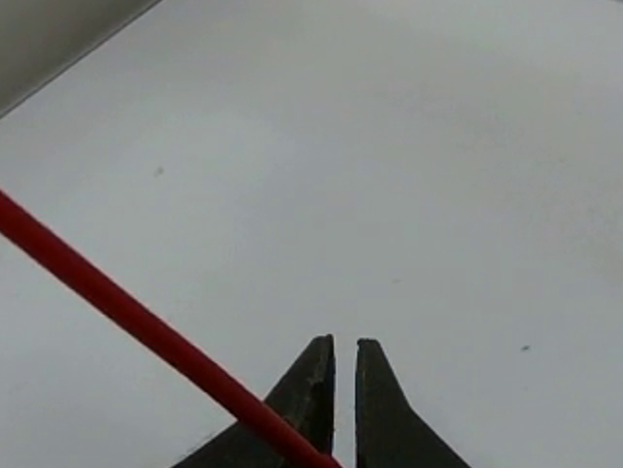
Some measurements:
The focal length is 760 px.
The distance from the camera to the surface at column 231, row 66 minus the distance to the surface at column 530, row 323 comes out to 192 millimeters.
From the viewpoint of this photo, the surface at column 10, row 428 is 392 millimeters away.
The distance between the lens and the surface at column 503, row 6 is 534 millimeters.
From where the picture was taken, the surface at column 592, row 152 is about 425 millimeters away.
In the real scene, the surface at column 10, row 408 and the surface at column 10, row 428 are separated by 12 millimeters, point to point.
